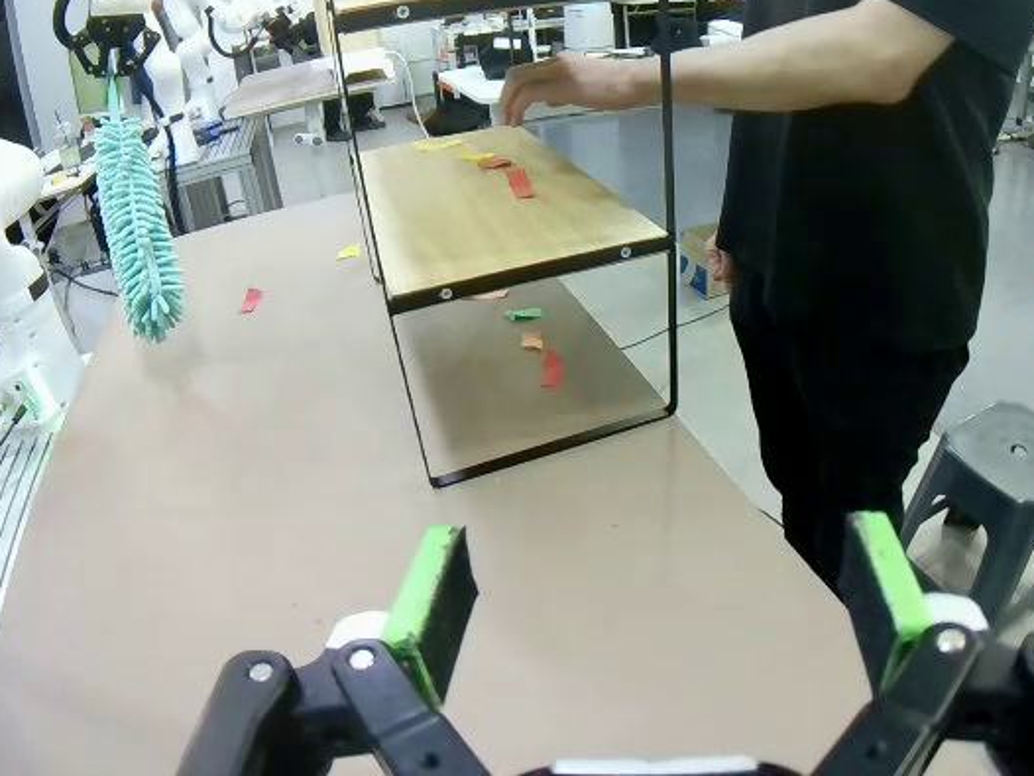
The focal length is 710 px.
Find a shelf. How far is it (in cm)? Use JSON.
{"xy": [506, 226], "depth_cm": 53.6}
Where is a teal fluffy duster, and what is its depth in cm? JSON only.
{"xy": [138, 236], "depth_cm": 64.5}
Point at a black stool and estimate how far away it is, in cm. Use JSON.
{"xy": [1013, 462], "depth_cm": 106.9}
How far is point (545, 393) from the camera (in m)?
0.621
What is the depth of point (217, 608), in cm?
41.2
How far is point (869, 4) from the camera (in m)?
0.468
